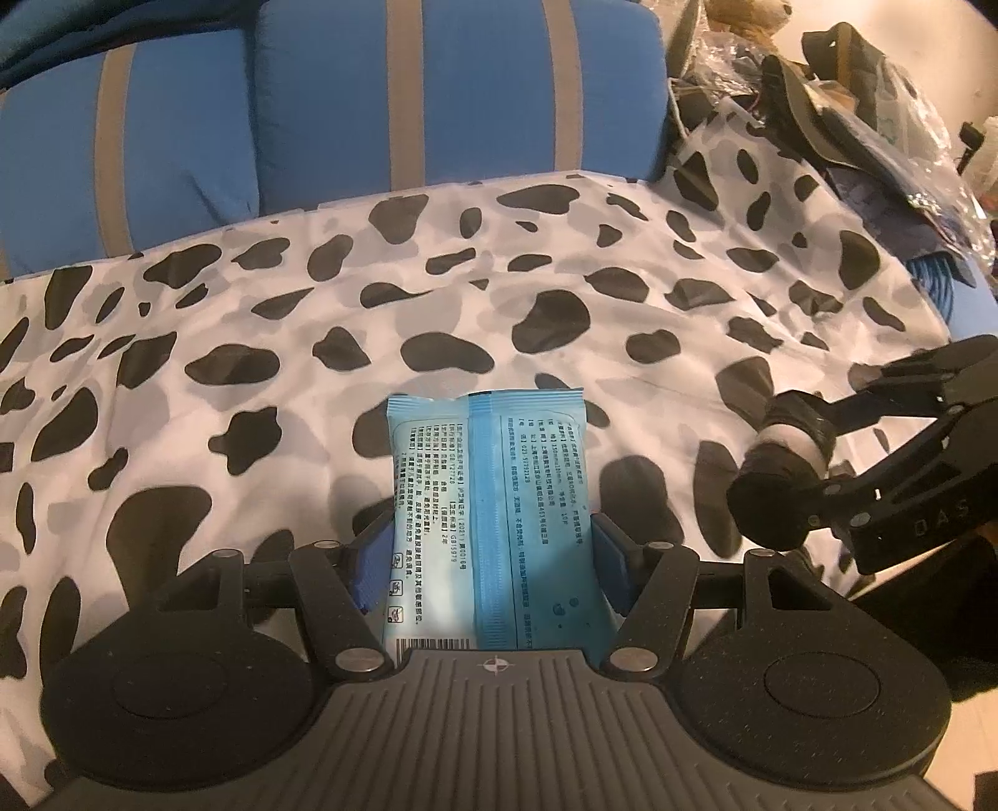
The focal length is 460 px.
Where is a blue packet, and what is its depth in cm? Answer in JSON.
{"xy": [493, 536], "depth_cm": 13.9}
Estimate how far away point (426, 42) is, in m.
0.433
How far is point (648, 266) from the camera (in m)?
0.471
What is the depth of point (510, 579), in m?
0.130
